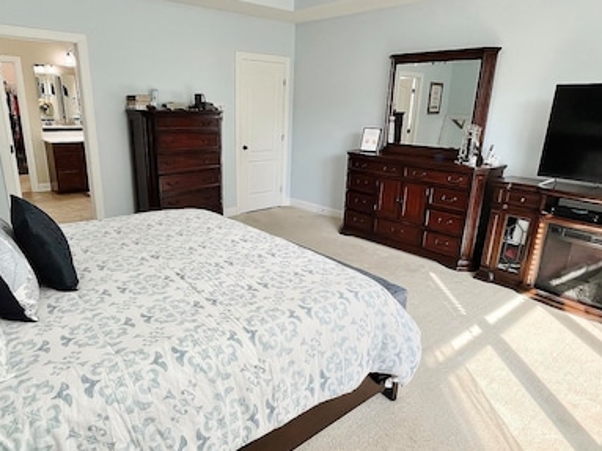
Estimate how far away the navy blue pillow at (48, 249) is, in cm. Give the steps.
Endpoints: (16, 195), (70, 291)
Physical size ≈ 45.4 cm
Apparent size = √((70 − 16)² + (291 − 195)²) = 110 px
Focal length ≈ 410 px
Distance = focal length × physical size / apparent size = 410 × 45.4 / 110 = 169.2 cm
